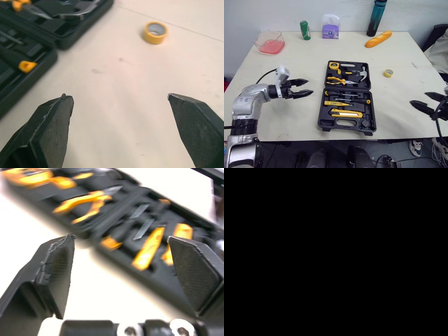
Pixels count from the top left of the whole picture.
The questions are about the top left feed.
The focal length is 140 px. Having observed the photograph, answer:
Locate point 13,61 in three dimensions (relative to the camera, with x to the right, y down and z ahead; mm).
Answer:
(-152, -34, 211)

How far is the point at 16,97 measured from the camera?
18.4 cm

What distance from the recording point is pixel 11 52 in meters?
0.219

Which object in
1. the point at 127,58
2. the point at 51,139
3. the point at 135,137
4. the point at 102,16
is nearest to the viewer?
the point at 51,139

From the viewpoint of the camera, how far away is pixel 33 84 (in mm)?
202

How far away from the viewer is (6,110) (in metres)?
0.179

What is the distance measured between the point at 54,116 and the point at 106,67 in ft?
0.572

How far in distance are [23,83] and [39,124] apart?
6.06 inches

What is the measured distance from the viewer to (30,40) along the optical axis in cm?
23.2

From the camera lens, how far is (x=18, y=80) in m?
0.203

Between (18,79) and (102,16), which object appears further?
(102,16)

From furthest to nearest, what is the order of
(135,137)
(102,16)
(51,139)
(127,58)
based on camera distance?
(102,16), (127,58), (135,137), (51,139)

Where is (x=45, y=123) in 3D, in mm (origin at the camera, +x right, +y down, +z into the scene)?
(-29, 17, 61)

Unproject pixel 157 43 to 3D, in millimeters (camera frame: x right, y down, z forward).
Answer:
(88, -78, 265)

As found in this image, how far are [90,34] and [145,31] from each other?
4.24 inches

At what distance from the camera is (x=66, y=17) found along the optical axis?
0.843 ft

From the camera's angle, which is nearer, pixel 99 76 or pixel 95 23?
pixel 99 76

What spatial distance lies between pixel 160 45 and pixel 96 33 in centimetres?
12.7

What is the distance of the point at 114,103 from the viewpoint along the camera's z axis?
0.650 feet

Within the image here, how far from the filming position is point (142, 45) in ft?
0.863

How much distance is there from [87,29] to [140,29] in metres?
0.109

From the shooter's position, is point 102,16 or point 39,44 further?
point 102,16

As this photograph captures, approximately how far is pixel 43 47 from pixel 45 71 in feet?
0.144
